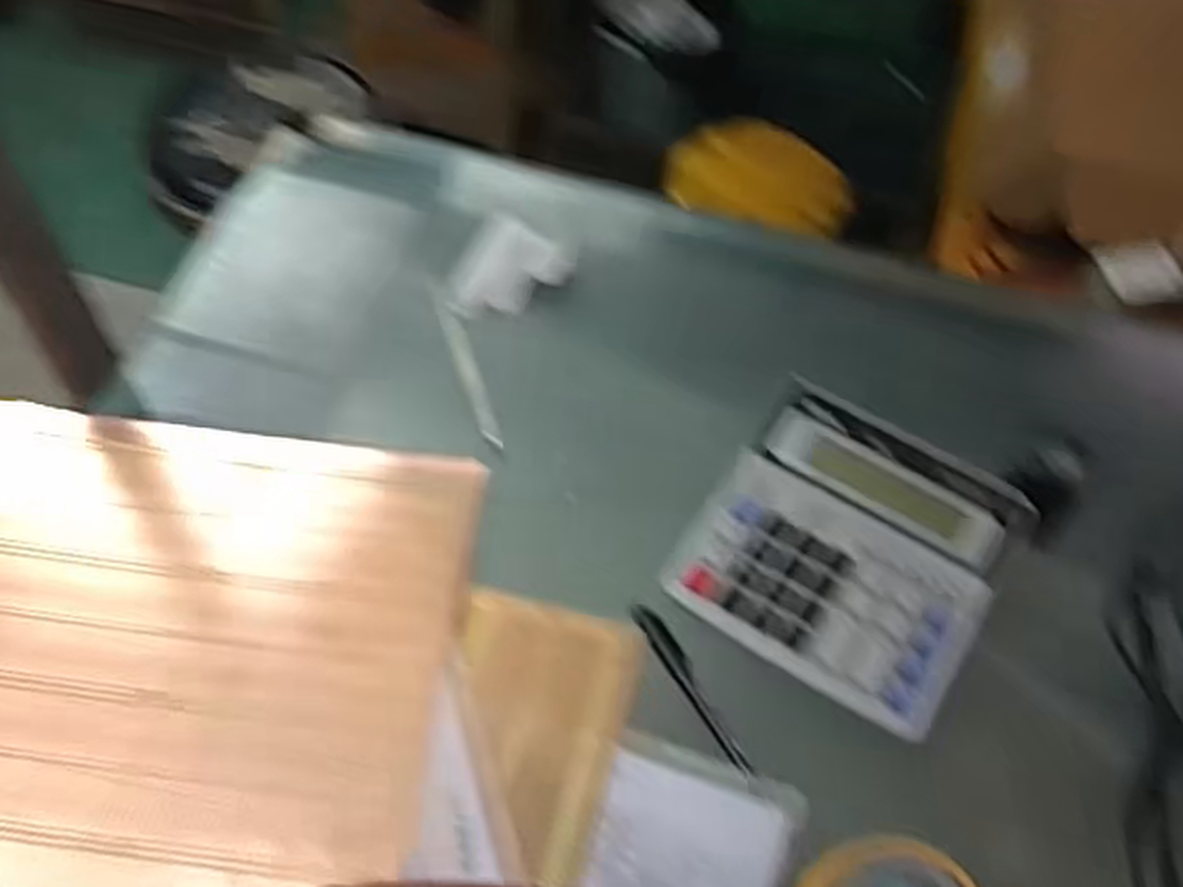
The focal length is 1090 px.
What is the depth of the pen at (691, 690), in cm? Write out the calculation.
Edges: (636, 604), (753, 775)
Physical size across the view ≈ 11.5 cm
Apparent size = √((753 - 636)² + (775 - 604)²) = 207 px
Distance = focal length · physical size / apparent size = 1090 · 11.5 / 207 = 60.6 cm
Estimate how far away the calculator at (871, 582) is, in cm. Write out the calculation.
Edges: (713, 488), (982, 627)
Physical size across the view ≈ 17.5 cm
Apparent size = √((982 - 713)² + (627 - 488)²) = 303 px
Distance = focal length · physical size / apparent size = 1090 · 17.5 / 303 = 63.0 cm
